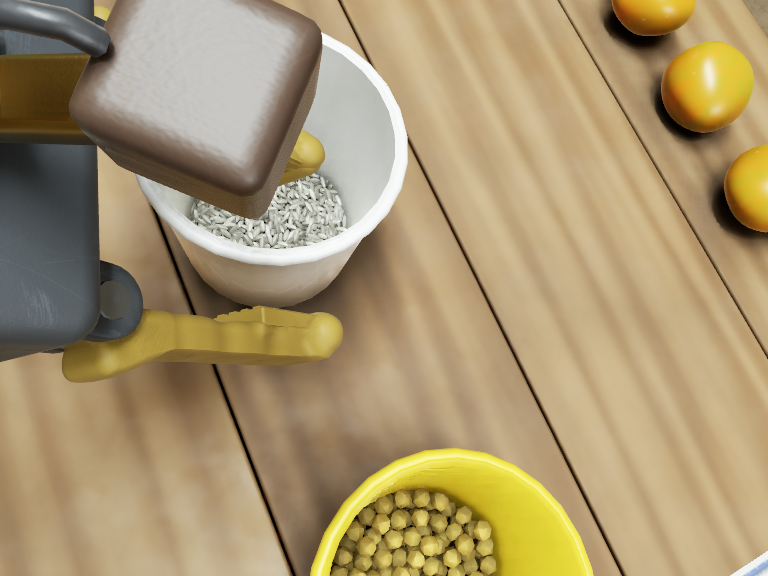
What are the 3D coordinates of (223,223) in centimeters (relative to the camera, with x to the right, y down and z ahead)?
(-8.5, -3.4, 32.1)

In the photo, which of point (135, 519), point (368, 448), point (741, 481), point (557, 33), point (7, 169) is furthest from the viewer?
point (557, 33)

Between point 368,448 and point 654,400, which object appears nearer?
point 368,448

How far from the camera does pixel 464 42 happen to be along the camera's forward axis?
1.311 feet

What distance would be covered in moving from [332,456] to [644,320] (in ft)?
0.657

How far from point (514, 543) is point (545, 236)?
0.181 metres

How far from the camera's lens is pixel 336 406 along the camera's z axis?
31.2cm

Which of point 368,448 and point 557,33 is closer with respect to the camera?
point 368,448

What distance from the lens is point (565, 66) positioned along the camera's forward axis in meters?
0.410

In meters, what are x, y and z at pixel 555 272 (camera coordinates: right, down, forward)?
(0.101, -0.009, 0.361)

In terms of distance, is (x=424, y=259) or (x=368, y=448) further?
(x=424, y=259)

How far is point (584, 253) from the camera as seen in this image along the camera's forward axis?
1.209 ft

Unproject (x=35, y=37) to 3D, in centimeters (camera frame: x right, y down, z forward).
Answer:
(-7.0, -5.0, 12.2)

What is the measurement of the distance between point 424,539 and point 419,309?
0.395 ft

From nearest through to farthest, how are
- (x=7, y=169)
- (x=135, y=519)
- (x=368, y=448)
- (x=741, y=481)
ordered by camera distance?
(x=7, y=169)
(x=135, y=519)
(x=368, y=448)
(x=741, y=481)

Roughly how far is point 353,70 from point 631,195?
216 mm

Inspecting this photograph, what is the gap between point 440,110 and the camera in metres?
0.380

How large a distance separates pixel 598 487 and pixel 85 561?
25.3cm

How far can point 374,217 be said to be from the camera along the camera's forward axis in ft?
0.777

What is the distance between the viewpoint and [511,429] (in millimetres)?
326

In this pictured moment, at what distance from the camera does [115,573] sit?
0.888 ft

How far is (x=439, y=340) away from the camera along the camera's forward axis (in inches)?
13.13

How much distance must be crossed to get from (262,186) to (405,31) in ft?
1.164
